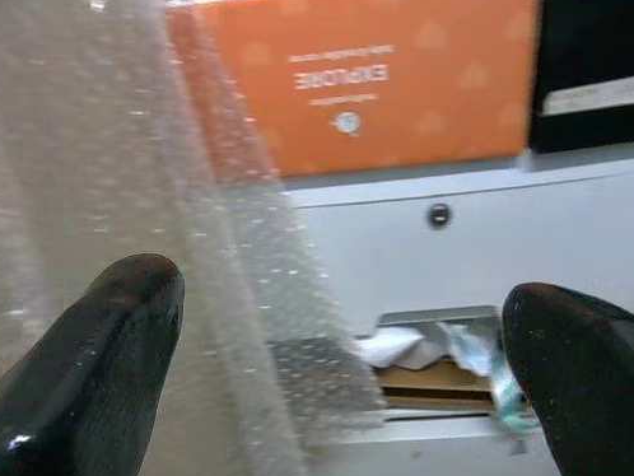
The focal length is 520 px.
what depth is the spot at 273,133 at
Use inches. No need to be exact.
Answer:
The depth is 16 in.
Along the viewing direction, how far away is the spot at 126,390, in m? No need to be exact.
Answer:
0.07 m from the camera.
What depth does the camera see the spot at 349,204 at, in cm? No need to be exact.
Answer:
Approximately 45 cm.
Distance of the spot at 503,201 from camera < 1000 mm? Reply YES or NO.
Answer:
YES
